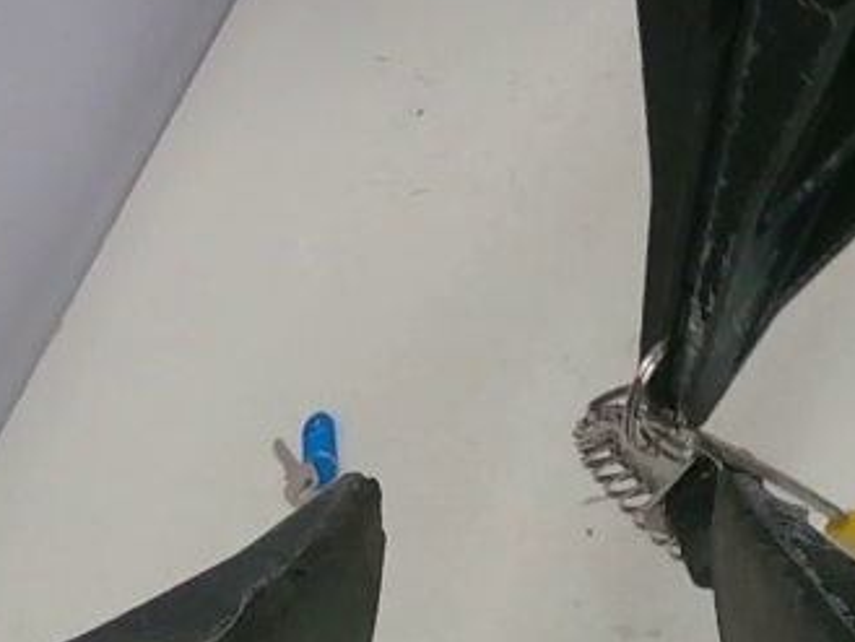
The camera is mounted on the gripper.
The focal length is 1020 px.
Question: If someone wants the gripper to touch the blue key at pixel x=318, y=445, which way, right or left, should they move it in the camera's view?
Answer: Left

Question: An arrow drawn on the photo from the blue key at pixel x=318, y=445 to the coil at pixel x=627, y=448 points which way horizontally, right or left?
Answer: Right

